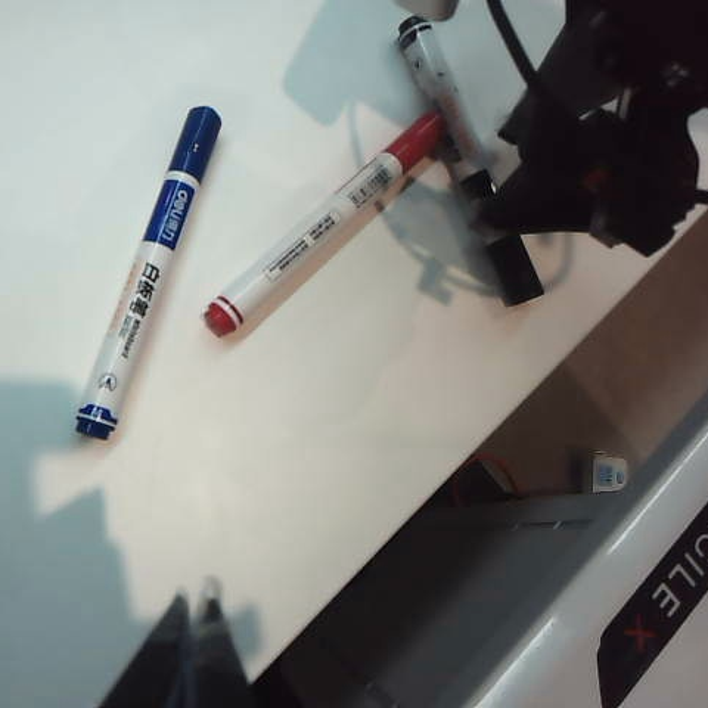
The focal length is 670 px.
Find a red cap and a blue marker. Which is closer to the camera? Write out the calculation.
Red cap: at (415, 143), depth ≈ 30.7 cm
Blue marker: at (96, 419), depth ≈ 25.1 cm
Depths: 25.1 < 30.7
Answer: blue marker
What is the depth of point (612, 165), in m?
0.216
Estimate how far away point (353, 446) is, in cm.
28.7
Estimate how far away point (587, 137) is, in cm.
22.2
